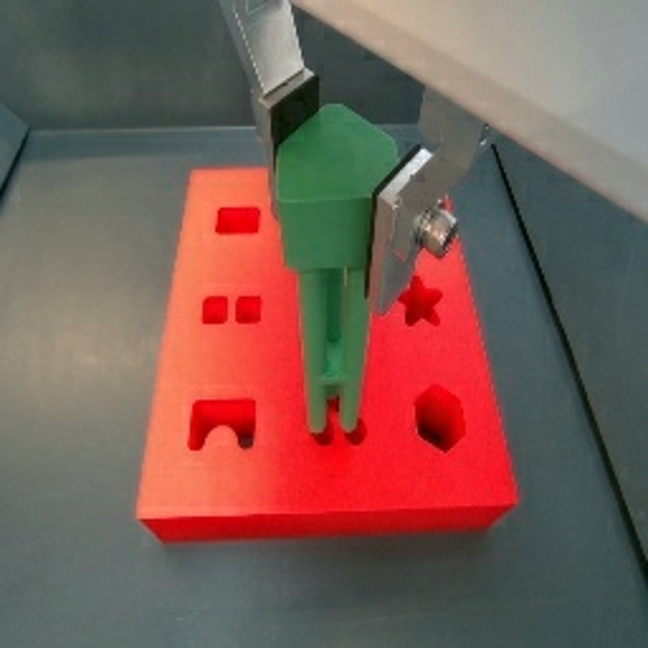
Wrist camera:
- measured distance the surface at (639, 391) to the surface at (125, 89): 20 inches
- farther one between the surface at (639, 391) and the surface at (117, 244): the surface at (117, 244)
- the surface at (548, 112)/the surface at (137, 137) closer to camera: the surface at (548, 112)
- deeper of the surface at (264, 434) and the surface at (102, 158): the surface at (102, 158)
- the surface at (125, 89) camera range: 17 inches
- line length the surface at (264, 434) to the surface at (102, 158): 13 inches
